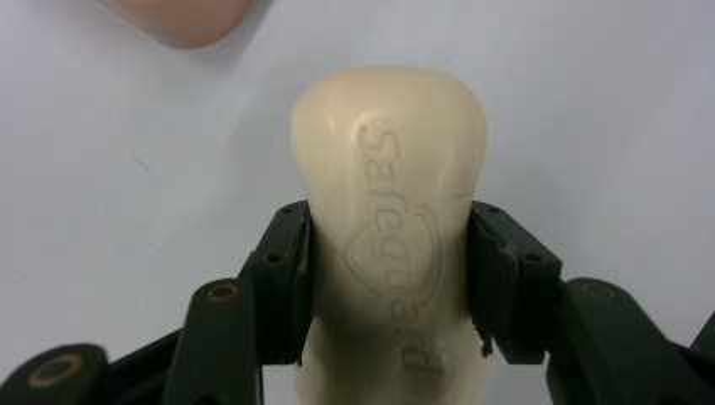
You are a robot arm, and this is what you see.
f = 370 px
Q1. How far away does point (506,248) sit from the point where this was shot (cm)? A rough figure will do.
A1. Depth: 7 centimetres.

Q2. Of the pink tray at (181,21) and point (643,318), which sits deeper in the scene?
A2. The pink tray at (181,21), it's more distant.

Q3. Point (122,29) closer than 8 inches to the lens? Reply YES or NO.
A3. YES

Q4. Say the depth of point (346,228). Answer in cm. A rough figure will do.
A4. Depth: 8 centimetres.

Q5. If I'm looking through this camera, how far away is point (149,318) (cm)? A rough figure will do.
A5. Maybe 14 centimetres.

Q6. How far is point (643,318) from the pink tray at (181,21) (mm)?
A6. Somewhere around 137 millimetres.

